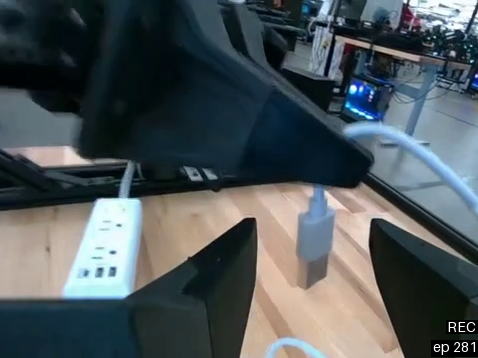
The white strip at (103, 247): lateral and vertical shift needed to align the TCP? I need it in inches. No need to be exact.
7 inches to the left and 4 inches down, roughly.
